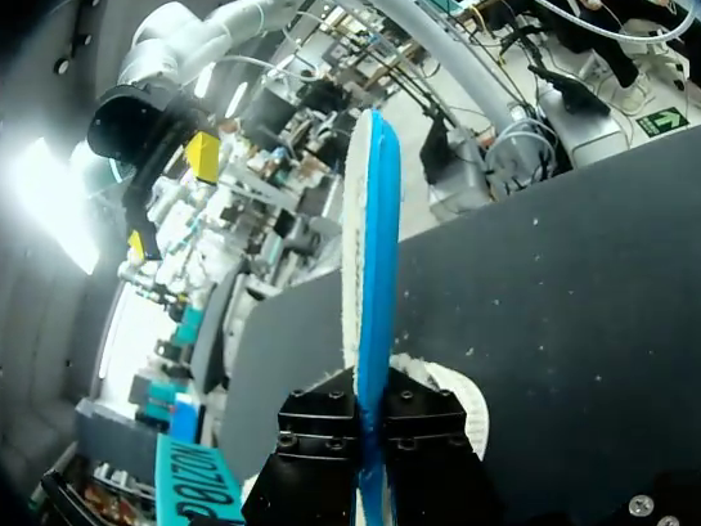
which farther the insole at x=371, y=277 vs point x=387, y=99: Point x=387, y=99.
point x=242, y=242 / the insole at x=371, y=277 distance: 4.214 meters.
point x=440, y=116 z distance from camera: 0.969 meters.
more remote of point x=511, y=427 and point x=242, y=242: Point x=242, y=242.
point x=215, y=75 depth beyond point x=540, y=226: 3.931 meters.
point x=566, y=315 distance to camera: 0.115 meters.
